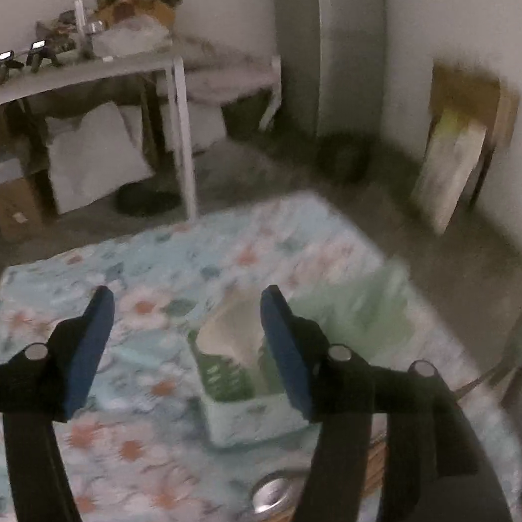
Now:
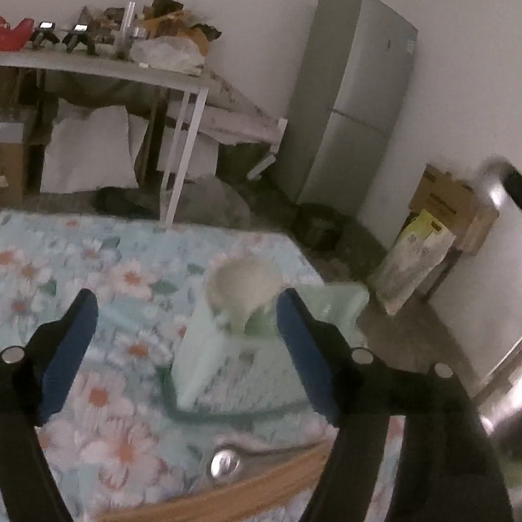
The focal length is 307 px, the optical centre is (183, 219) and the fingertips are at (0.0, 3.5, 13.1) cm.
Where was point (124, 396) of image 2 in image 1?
[157, 443]
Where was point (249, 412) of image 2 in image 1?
[294, 429]
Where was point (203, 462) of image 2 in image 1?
[248, 495]
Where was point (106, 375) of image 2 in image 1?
[134, 425]
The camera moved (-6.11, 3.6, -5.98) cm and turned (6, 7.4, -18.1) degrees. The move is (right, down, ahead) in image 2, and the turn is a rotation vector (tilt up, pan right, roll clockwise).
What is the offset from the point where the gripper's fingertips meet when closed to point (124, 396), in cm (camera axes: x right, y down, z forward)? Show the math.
In image 1: (157, 443)
Lens distortion: too large to triangulate
Estimated depth ≈ 25.5 cm
Right of the camera ≈ -5.6 cm
Down from the camera ≈ 17.0 cm
From the fingertips = (right, down, depth) - fingertips = (-5.6, 17.0, 25.5) - (0.0, 3.5, 13.1) = (-5.6, 13.5, 12.4) cm
Between the fingers? no
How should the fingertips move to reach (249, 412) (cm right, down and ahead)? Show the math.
In image 1: (294, 429)
Lens distortion: too large to triangulate
Estimated depth ≈ 25.7 cm
Right of the camera ≈ 6.6 cm
Down from the camera ≈ 19.2 cm
From the fingertips = (right, down, depth) - fingertips = (6.6, 19.2, 25.7) - (0.0, 3.5, 13.1) = (6.6, 15.7, 12.6) cm
Between the fingers? no
